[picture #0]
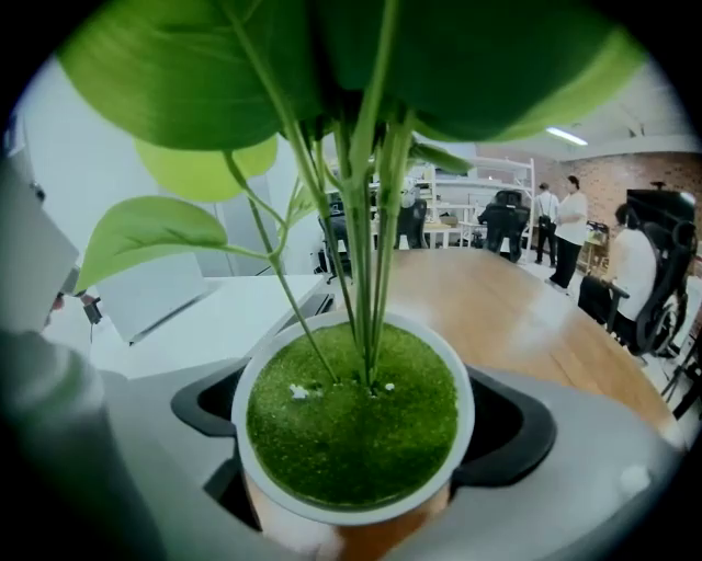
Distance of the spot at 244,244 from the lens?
~77.2cm

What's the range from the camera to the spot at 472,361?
~17.8cm

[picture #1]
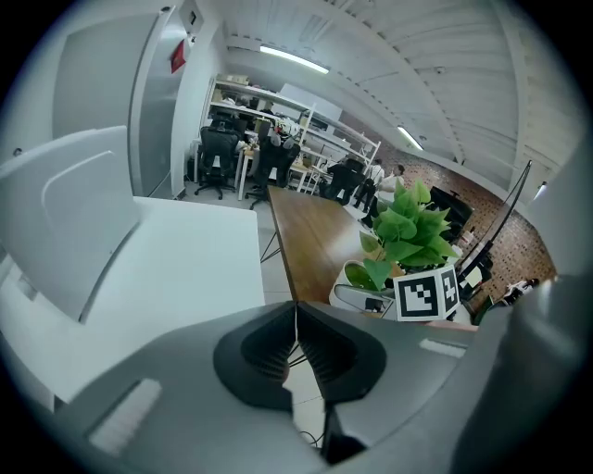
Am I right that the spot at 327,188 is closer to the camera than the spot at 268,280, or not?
no

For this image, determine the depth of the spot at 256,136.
~217.8cm

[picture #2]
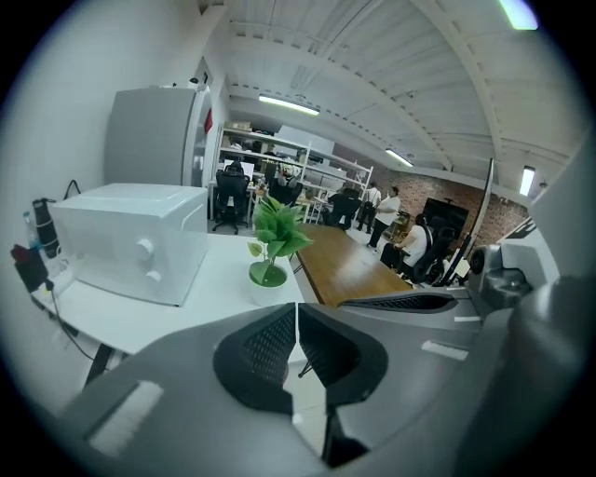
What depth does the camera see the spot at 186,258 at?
~31.3cm

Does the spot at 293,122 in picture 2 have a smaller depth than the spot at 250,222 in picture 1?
no

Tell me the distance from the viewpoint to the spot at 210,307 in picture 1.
~21.4cm

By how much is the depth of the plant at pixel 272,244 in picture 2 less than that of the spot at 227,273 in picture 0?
41.8cm

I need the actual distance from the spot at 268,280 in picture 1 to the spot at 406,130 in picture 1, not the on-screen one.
~443.3cm

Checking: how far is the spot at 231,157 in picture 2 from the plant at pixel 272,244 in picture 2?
~345.3cm

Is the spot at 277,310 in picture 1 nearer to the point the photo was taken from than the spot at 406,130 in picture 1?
yes

